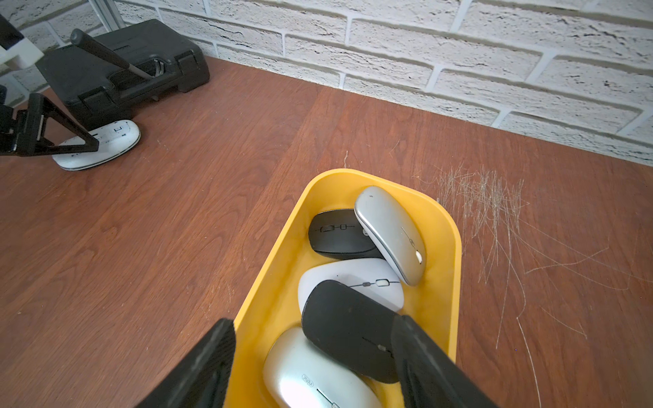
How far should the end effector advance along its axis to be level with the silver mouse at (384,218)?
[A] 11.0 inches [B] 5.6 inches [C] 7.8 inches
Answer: [B] 5.6 inches
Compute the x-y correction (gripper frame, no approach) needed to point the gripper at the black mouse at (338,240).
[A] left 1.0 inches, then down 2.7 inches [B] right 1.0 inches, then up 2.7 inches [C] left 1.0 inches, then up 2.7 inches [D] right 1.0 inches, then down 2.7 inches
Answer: [D] right 1.0 inches, then down 2.7 inches
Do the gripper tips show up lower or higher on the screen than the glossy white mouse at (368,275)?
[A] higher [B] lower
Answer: [B] lower
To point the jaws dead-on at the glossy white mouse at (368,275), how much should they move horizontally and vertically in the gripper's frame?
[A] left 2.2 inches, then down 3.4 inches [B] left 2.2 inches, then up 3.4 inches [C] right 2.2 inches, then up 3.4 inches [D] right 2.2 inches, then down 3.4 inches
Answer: [D] right 2.2 inches, then down 3.4 inches
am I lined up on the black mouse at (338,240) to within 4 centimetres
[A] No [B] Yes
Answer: [A] No
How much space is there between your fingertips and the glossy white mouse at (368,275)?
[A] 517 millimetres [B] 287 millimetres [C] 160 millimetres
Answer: [C] 160 millimetres
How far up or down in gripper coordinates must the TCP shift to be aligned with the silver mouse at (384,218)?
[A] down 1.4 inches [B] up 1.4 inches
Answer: [A] down 1.4 inches
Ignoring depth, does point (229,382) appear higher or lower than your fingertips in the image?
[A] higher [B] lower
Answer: [B] lower
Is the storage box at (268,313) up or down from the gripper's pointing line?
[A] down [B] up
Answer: [A] down
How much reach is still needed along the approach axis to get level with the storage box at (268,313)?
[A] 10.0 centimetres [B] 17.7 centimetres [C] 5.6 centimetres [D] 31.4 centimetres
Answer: [A] 10.0 centimetres
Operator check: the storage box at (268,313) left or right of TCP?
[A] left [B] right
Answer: [A] left
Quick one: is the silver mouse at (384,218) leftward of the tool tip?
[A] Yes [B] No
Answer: [B] No
